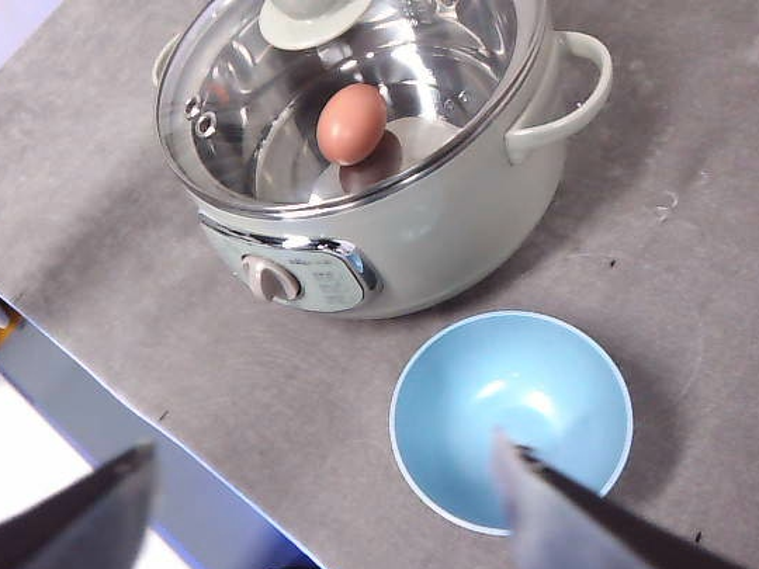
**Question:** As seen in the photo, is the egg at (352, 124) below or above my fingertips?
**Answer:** Above.

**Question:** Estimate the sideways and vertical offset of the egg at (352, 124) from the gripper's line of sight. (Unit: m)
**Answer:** Right 0.015 m and up 0.051 m.

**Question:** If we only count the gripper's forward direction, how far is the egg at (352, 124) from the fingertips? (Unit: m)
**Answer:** 0.320 m.

